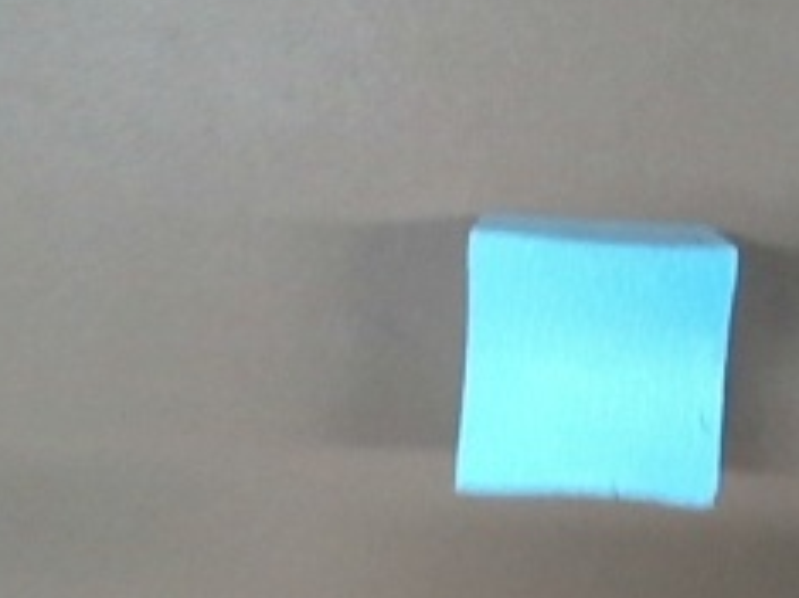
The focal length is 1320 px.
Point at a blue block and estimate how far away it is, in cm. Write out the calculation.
Pixel: (600, 321)
Opposite edges: (466, 353), (724, 368)
Apparent size = sqrt((724 - 466)^2 + (368 - 353)^2) = 258 px
Real size: about 5.7 cm
Depth = focal length * real size / apparent size = 1320 * 5.7 / 258 = 29.2 cm
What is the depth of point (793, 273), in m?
0.347
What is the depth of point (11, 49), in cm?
34.1
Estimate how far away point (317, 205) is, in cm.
34.7
